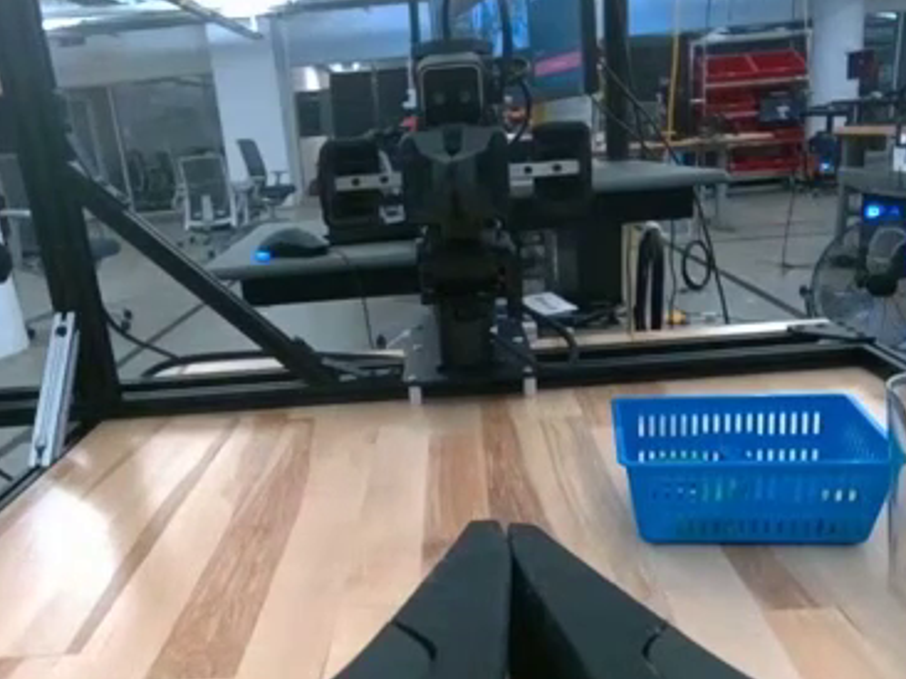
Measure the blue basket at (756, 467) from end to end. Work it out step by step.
Actual size ≈ 13.8 cm
Edges: (627, 469), (892, 469)
Apparent size = 892 - 627 = 265 px
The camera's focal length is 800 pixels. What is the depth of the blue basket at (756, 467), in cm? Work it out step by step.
Distance from the camera = focal length × actual size / apparent size = 800 × 13.8 / 265 = 41.7 cm
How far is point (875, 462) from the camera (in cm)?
42.5
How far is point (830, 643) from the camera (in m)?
0.37
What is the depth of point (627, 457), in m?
0.50
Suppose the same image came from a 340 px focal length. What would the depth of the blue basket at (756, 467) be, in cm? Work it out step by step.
Distance from the camera = focal length × actual size / apparent size = 340 × 13.8 / 265 = 17.7 cm
